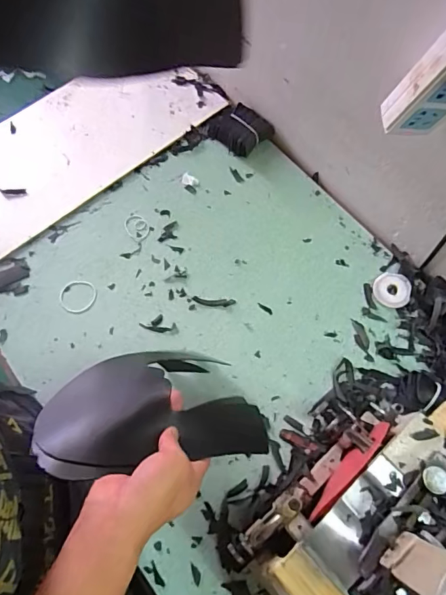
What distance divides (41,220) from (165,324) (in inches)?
10.09

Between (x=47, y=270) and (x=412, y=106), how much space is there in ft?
1.707

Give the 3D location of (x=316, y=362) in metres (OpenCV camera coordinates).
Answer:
(0.128, 0.089, 0.596)

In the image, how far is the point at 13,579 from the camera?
31.1 centimetres

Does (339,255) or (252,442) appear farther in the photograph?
(339,255)

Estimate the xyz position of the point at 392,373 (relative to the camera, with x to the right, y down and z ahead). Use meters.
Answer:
(0.229, 0.102, 0.587)

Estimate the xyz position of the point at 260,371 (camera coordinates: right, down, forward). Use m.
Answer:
(0.051, 0.101, 0.594)

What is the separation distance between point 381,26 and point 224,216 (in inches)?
12.42

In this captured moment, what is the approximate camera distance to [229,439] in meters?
0.444

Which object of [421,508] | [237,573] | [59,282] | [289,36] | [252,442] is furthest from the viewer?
[59,282]

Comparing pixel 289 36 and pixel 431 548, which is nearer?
pixel 431 548

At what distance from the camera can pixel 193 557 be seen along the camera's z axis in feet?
1.689

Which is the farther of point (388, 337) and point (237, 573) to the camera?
point (388, 337)

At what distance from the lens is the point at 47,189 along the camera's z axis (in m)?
0.687

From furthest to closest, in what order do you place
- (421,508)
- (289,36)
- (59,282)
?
(59,282)
(289,36)
(421,508)

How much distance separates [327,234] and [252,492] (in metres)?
0.382

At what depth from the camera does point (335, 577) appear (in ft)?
1.276

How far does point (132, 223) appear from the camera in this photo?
672 mm

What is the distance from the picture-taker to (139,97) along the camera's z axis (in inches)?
28.98

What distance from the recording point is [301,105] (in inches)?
24.53

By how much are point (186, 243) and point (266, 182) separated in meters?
0.165

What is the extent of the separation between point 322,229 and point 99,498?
487 mm

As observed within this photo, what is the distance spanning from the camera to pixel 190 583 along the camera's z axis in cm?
50.5
